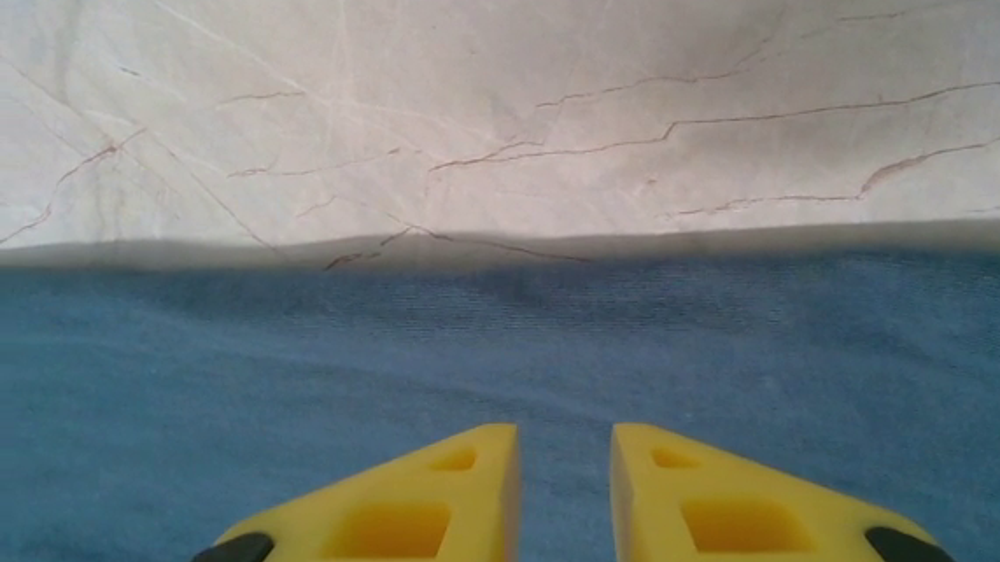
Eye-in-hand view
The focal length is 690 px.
Q: Looking at the image, how far left or right of the fingertips is the blue fabric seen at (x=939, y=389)? I need it in cm.
A: right by 7.0 centimetres
Q: How far does the arm still need to advance before the fingertips are even with the blue fabric? I need it in cm.
A: approximately 3.0 centimetres
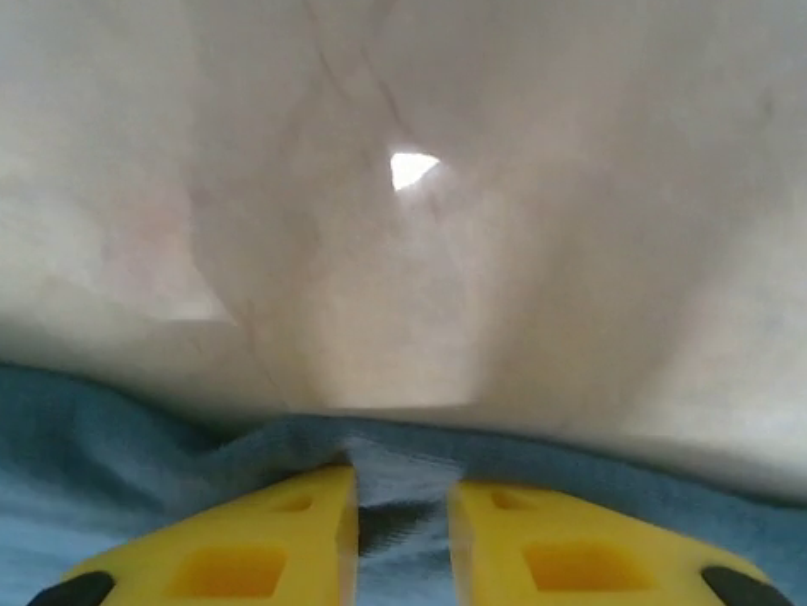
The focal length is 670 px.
Q: Looking at the image, how far left or right of the fingertips is the blue fabric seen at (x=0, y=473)? I need it in cm.
A: left by 4.7 centimetres
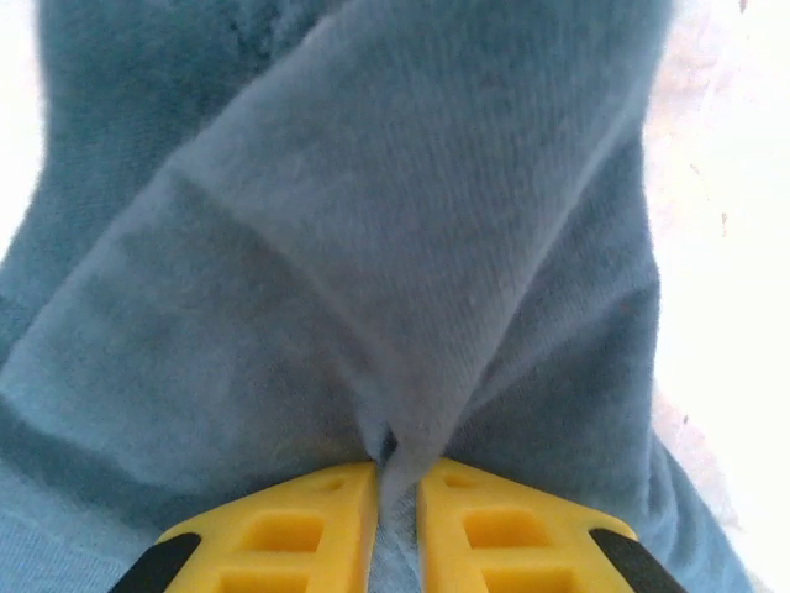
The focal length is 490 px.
Q: Looking at the image, how far left or right of the fingertips is the blue cloth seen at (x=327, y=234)? I need it in cm.
A: left by 0.9 centimetres
